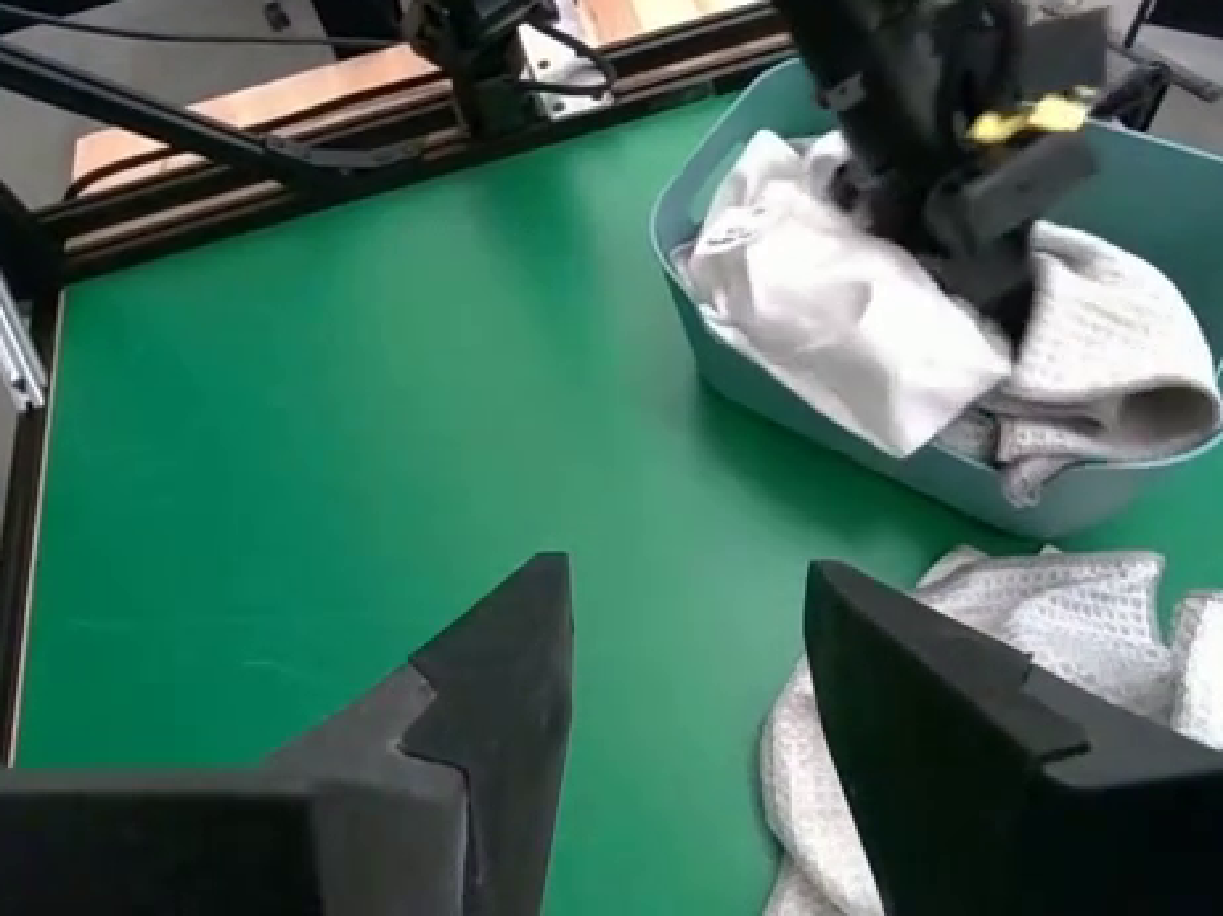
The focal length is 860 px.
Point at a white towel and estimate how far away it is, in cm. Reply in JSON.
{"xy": [819, 297], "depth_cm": 38.8}
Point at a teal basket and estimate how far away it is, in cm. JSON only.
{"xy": [1184, 205], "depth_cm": 43.2}
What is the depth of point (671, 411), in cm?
52.2
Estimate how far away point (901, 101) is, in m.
0.348
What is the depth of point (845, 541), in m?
0.464
